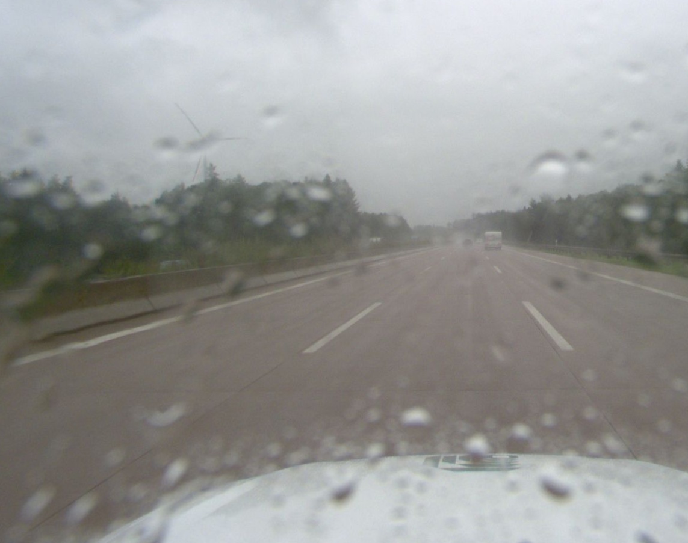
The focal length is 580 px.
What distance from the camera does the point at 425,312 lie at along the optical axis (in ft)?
39.3

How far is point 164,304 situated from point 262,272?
21.8 ft

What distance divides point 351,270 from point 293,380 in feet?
72.3

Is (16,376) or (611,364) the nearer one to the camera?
(611,364)

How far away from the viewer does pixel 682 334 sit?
8.19 m

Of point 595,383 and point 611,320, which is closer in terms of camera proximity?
point 595,383

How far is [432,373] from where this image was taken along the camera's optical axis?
6.59m

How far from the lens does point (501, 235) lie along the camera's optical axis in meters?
75.3

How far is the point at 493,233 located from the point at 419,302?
6400 cm

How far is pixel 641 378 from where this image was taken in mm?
5773

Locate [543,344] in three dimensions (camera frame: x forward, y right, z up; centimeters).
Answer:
(793, 286, -104)

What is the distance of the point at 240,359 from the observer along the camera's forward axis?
800 centimetres

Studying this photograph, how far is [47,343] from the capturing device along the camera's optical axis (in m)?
10.4

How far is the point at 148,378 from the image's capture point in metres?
7.19

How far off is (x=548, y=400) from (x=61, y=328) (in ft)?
28.5

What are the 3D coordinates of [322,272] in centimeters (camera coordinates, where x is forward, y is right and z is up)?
(2733, -69, 1)

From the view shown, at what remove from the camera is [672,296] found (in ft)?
44.4

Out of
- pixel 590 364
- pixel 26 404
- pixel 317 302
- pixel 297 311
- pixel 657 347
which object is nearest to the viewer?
pixel 26 404

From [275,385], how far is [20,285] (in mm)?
6707

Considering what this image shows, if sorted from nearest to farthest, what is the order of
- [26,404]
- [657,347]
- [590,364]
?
[26,404], [590,364], [657,347]

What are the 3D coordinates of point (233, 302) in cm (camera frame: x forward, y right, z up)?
(1537, -253, -73)

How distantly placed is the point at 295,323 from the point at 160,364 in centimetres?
362
